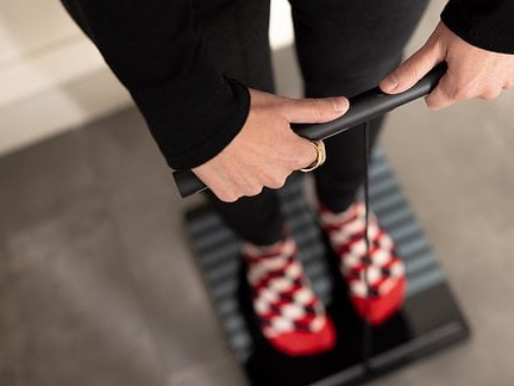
[request] What's the depth to the handle grip?
[reply] 1064mm
